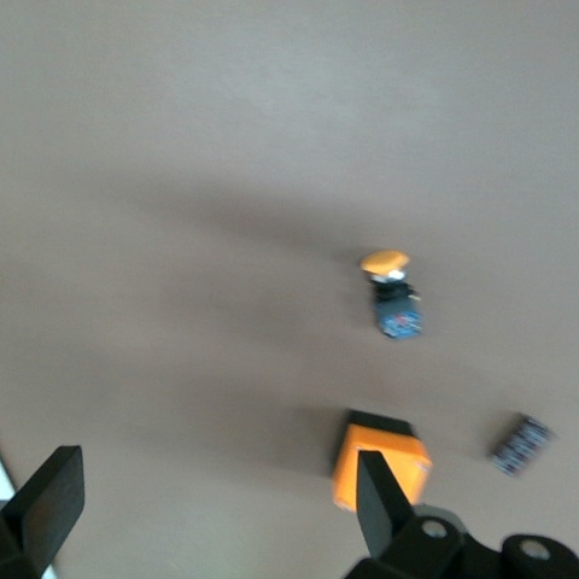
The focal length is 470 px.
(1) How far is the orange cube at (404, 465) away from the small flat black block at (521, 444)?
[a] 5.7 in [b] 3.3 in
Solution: a
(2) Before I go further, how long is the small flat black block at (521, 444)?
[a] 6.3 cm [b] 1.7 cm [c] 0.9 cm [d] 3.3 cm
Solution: a
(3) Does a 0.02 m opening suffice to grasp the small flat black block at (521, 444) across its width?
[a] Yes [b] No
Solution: b
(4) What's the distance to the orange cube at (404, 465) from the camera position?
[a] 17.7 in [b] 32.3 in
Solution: a
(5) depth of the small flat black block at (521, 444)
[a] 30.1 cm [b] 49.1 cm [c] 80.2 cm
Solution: b
